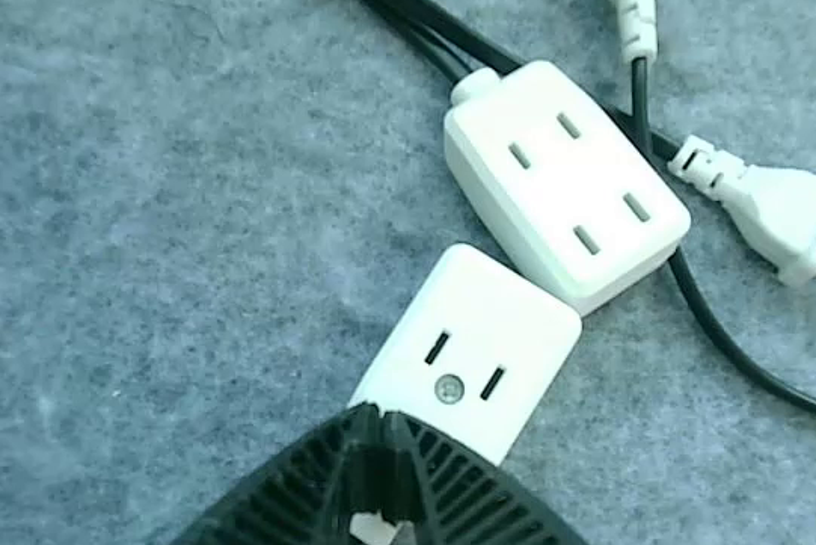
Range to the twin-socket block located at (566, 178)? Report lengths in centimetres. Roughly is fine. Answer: ~13 centimetres.
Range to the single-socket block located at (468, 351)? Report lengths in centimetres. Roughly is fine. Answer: ~12 centimetres.
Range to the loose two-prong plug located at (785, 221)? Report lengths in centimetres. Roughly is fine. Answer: ~14 centimetres.
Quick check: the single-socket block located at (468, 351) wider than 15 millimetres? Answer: Yes.
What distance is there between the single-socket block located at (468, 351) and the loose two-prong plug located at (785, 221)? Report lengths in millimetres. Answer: ~75 millimetres.
